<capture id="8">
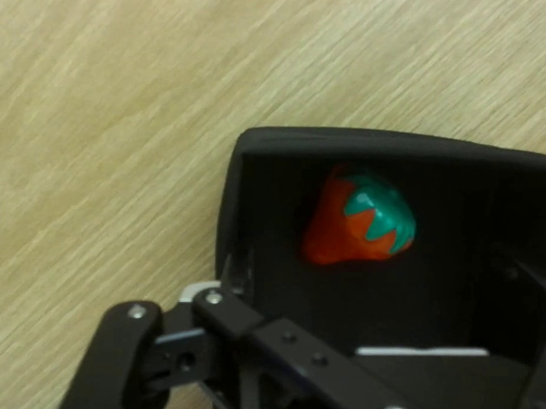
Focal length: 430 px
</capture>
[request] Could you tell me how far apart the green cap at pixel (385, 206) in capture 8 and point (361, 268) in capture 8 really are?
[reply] 5 centimeters.
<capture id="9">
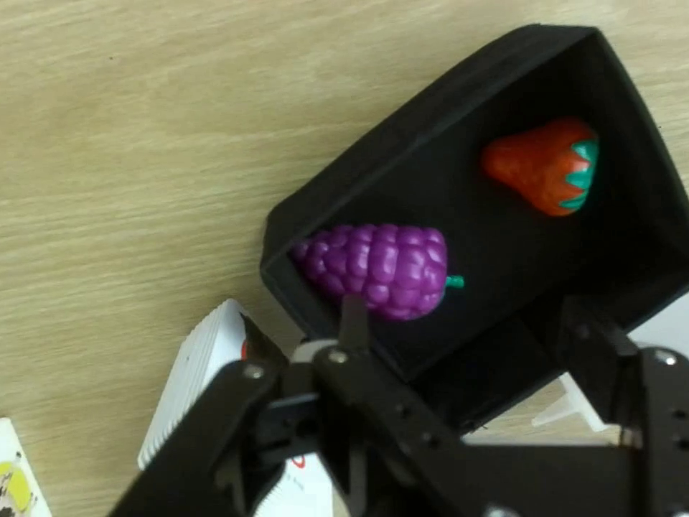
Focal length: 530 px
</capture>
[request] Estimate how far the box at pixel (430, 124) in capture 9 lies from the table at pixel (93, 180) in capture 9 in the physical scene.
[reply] 17 centimeters.
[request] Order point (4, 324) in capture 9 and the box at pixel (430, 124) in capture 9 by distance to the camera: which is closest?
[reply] The box at pixel (430, 124) in capture 9.
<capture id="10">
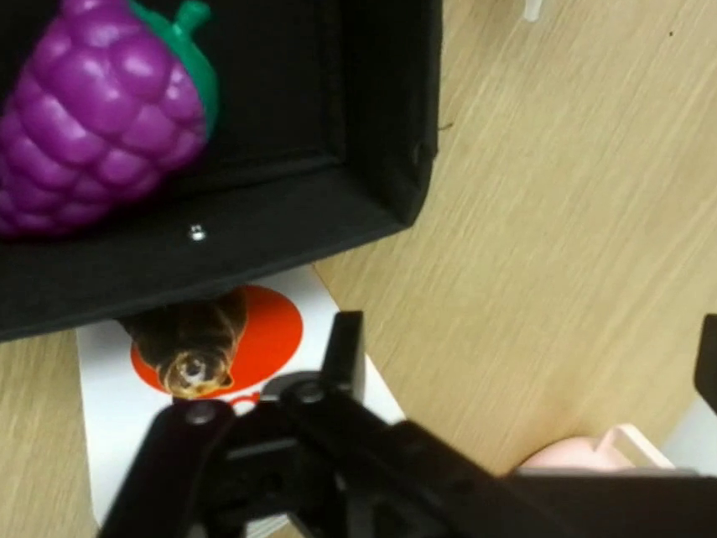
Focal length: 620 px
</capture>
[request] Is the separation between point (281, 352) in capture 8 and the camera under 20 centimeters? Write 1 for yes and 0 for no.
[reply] 1
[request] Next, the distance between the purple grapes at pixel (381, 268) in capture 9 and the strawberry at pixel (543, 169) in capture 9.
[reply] 9 centimeters.
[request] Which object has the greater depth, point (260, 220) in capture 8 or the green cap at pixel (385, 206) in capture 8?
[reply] Point (260, 220) in capture 8.
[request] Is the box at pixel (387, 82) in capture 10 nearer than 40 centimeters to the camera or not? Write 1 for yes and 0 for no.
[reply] 1
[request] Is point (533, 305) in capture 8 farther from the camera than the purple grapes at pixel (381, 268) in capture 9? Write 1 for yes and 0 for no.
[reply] 0
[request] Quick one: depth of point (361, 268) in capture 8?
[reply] 22 centimeters.
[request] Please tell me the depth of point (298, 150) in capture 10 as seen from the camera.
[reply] 23 centimeters.
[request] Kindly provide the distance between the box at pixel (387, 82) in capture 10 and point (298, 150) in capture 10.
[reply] 5 centimeters.
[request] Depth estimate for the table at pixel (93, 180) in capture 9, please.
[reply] 27 centimeters.
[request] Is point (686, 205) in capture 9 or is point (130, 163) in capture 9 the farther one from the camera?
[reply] Point (130, 163) in capture 9.
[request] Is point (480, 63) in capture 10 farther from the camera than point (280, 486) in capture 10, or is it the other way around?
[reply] Point (480, 63) in capture 10.
